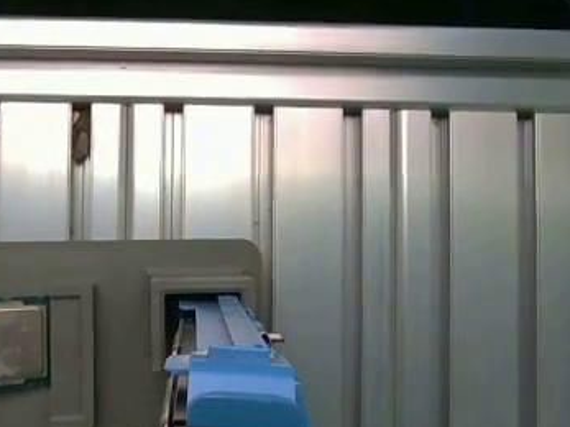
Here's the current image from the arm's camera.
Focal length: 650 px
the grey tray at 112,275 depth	26 centimetres
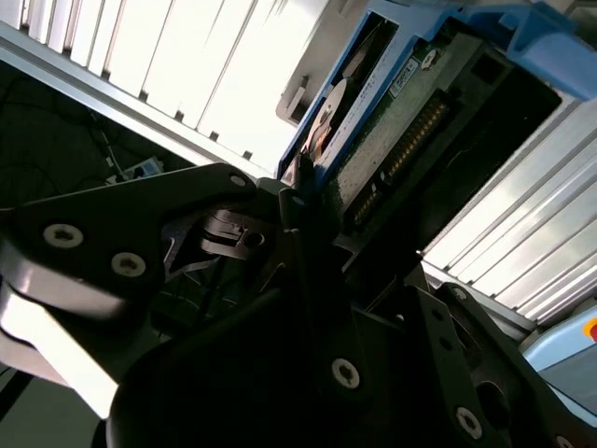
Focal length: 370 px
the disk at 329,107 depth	17 centimetres
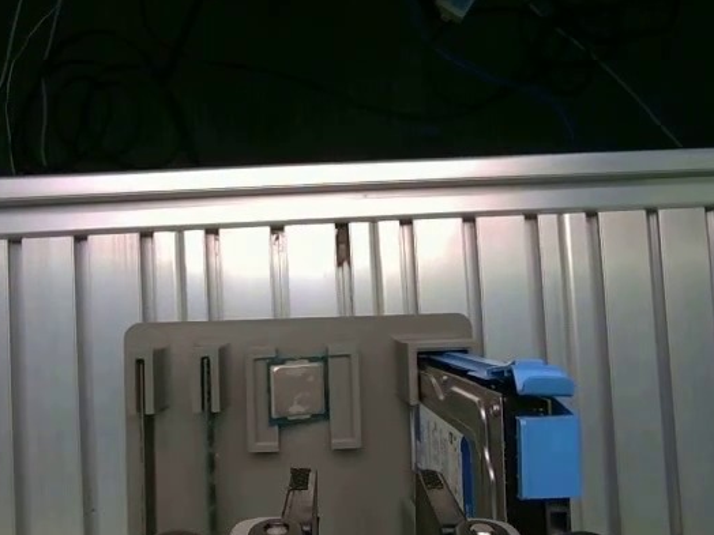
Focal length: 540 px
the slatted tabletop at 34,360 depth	31 centimetres
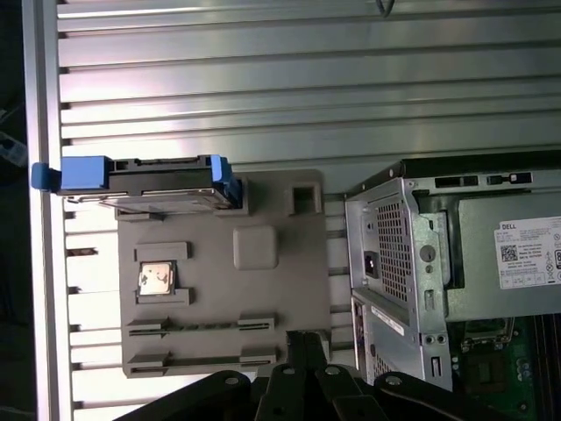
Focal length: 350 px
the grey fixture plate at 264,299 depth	36 centimetres
